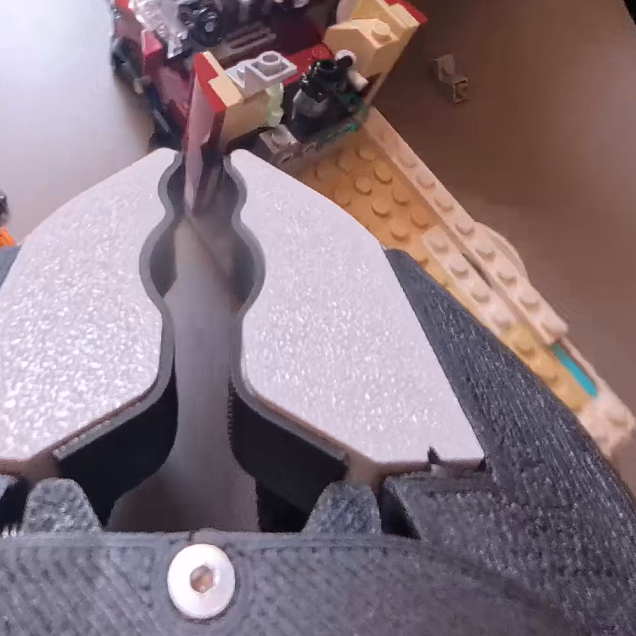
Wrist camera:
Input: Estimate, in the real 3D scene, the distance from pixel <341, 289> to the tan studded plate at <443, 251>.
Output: 8.0 centimetres
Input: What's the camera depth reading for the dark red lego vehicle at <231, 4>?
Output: 13.9 centimetres
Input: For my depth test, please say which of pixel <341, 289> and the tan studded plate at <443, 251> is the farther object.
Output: the tan studded plate at <443, 251>
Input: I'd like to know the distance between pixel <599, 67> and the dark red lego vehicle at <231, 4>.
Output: 17.0 centimetres
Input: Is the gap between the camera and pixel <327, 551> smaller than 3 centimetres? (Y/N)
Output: N
